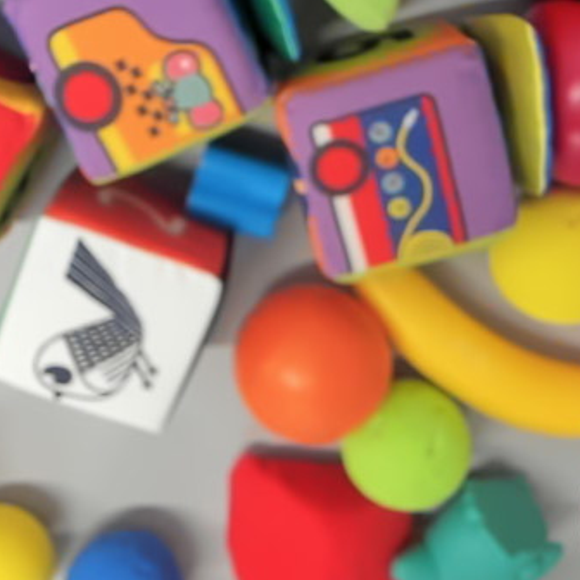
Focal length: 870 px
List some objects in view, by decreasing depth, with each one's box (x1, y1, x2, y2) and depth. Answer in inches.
1. lime green ball: [342, 380, 473, 513]; 15.7 in
2. orange ball: [235, 285, 392, 445]; 14.8 in
3. purple fabric cube: [278, 24, 516, 281]; 12.9 in

